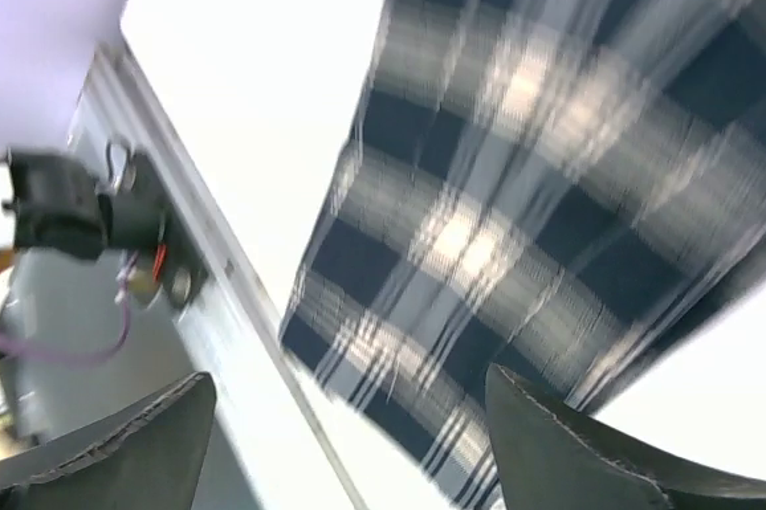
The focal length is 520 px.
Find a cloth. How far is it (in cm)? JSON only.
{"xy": [563, 159], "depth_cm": 26.4}
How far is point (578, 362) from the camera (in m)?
0.277
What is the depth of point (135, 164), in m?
0.596
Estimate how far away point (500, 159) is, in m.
0.279
